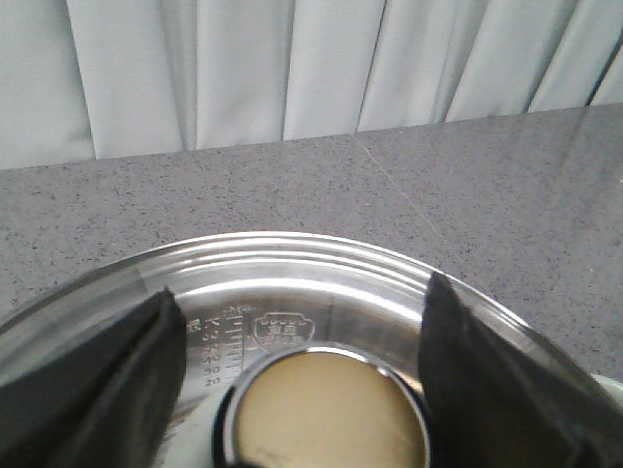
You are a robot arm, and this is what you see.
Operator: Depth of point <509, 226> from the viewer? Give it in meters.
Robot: 0.485 m
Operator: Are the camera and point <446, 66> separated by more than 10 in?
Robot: yes
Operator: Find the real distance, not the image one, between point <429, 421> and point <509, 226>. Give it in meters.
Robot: 0.416 m
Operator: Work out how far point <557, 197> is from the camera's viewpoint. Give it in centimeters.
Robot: 53.5 cm
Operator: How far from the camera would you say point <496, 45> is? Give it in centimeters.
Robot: 58.1 cm
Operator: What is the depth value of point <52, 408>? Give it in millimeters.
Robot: 68 mm
